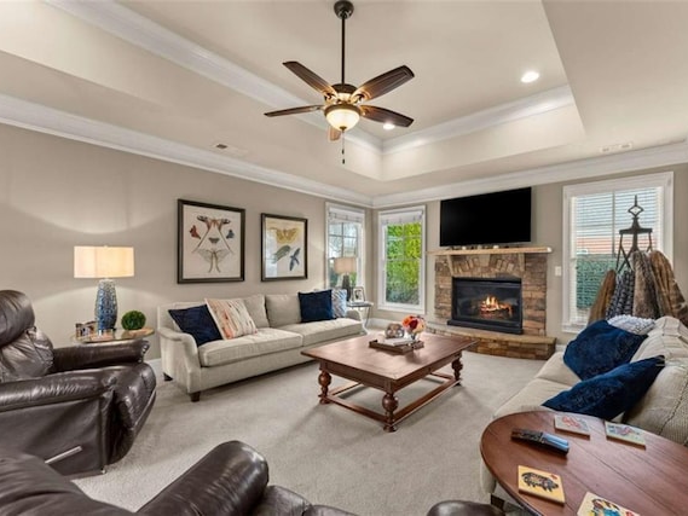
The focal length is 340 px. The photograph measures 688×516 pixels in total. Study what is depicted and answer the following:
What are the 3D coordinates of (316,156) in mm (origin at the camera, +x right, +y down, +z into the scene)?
(-346, -1276, 4298)

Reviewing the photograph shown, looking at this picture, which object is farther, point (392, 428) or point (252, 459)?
point (392, 428)

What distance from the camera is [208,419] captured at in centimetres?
281

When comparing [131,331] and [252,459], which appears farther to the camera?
[131,331]

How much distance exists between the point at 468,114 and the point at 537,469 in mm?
4136

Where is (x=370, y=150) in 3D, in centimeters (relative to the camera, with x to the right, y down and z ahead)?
(41, -163, 515)

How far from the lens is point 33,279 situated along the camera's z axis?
10.4 feet

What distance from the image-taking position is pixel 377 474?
2.09 m

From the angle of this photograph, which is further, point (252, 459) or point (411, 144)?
point (411, 144)

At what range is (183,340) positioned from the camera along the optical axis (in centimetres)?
321

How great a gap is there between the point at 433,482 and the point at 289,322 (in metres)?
3.01

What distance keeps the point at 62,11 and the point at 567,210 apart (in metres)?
5.58

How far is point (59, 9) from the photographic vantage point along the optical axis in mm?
2423

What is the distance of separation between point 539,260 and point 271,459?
14.2 feet

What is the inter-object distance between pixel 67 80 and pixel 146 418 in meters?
2.61

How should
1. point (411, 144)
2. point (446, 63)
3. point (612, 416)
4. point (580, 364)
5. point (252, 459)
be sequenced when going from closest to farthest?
1. point (252, 459)
2. point (612, 416)
3. point (580, 364)
4. point (446, 63)
5. point (411, 144)

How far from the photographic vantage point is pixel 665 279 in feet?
10.5

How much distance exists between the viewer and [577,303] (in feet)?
14.9

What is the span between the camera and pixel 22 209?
3.10 meters

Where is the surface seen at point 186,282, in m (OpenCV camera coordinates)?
(-1.89, 0.29, 4.17)

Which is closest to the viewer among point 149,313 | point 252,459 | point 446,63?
point 252,459

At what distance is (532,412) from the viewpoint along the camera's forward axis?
5.09 feet

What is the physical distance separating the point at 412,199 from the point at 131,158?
4328 millimetres
